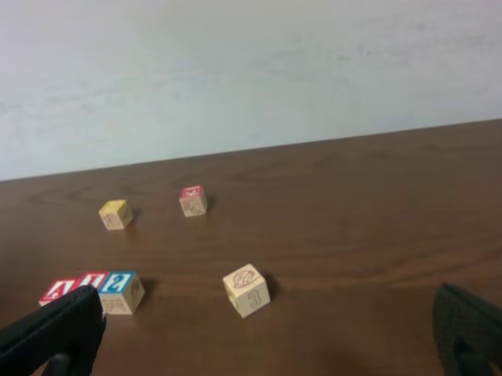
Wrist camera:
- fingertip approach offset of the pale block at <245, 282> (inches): 6.6
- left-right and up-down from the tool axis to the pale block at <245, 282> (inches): left: 0.6 / down: 5.2
